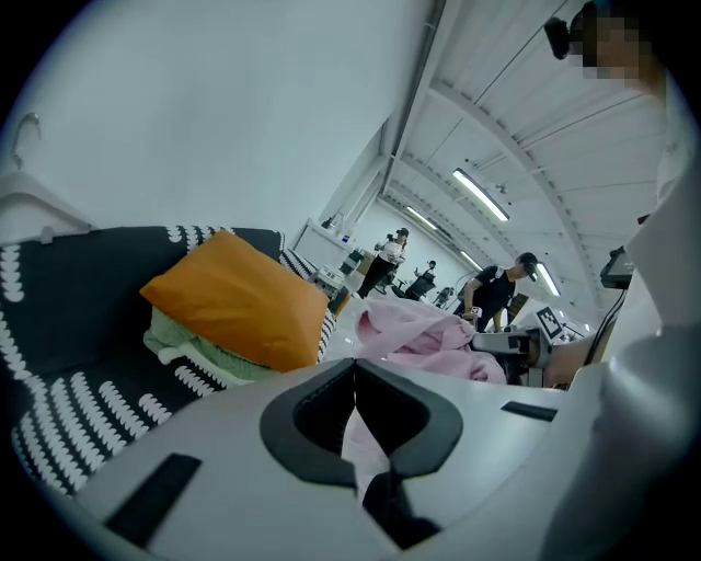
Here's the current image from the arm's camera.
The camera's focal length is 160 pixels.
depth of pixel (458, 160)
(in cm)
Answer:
It's roughly 195.2 centimeters from the lens.
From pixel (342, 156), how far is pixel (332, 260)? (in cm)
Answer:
90.0 centimeters
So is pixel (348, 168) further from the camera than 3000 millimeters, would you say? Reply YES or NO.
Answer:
NO
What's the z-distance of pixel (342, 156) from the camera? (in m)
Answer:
About 1.157 meters from the camera.
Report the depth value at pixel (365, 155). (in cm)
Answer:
210.6 centimeters, roughly.
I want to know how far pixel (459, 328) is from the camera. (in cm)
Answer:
Estimated at 18.7 centimeters.
